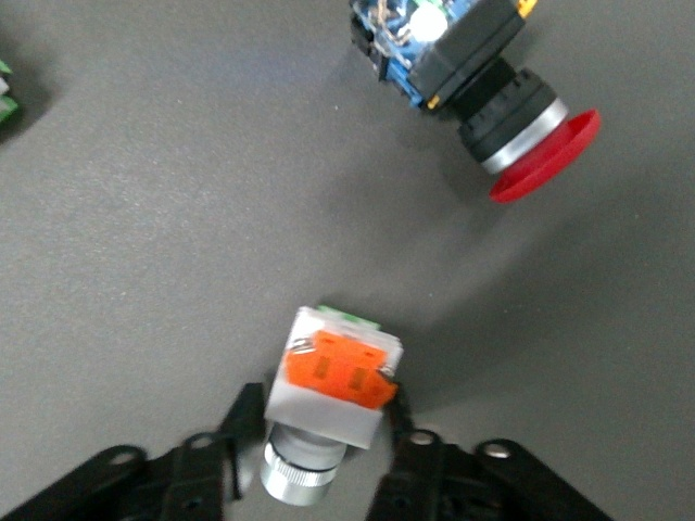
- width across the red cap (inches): 0.4
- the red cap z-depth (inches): 4.9
